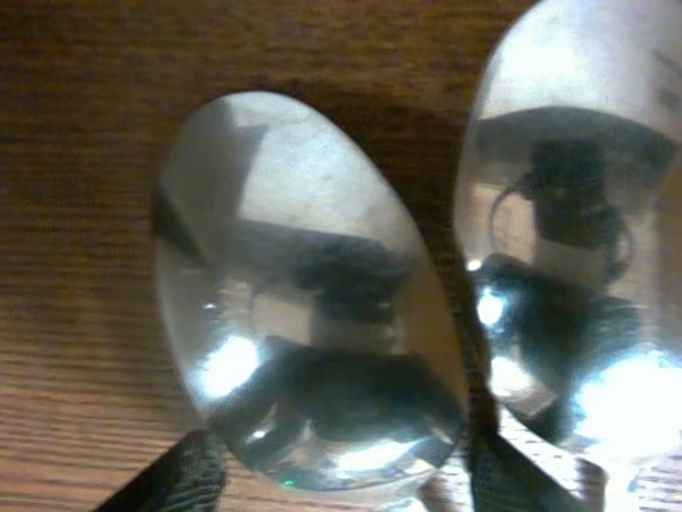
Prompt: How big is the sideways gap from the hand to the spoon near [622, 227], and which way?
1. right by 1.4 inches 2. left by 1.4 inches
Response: 1

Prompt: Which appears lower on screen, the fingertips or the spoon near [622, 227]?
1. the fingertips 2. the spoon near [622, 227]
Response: 1

